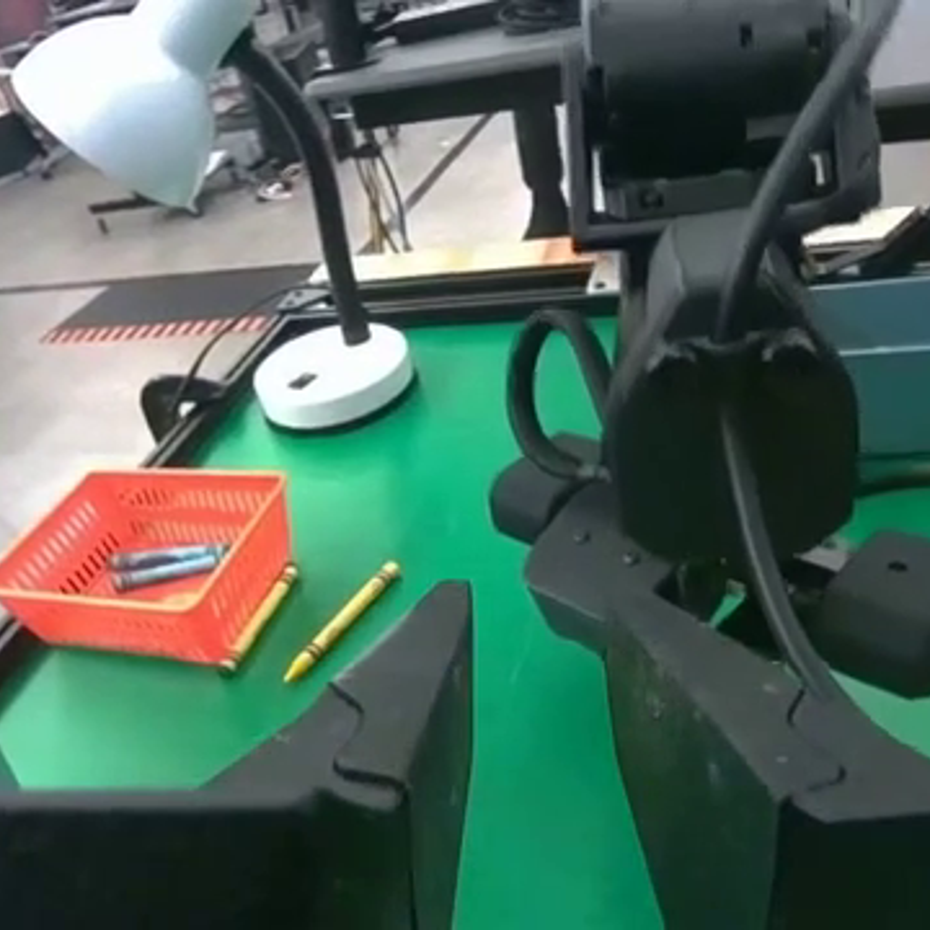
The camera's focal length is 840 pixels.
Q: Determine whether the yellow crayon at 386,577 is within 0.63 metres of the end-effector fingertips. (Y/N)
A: Y
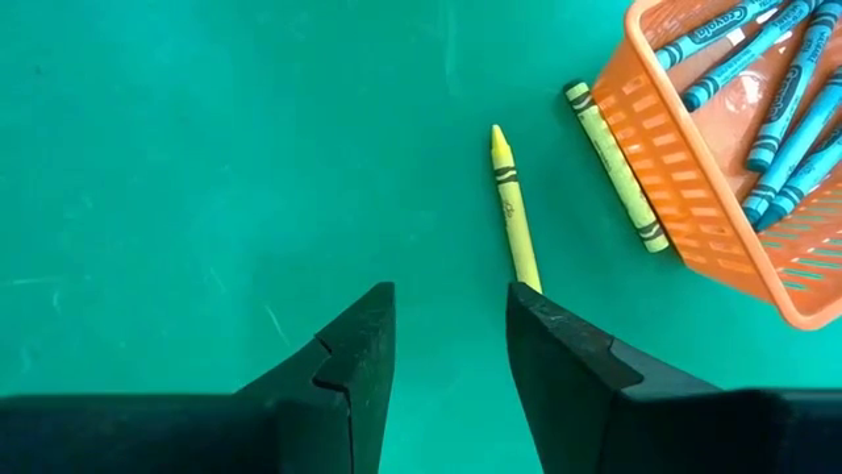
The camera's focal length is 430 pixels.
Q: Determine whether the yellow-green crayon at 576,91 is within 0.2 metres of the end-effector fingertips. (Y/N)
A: Y
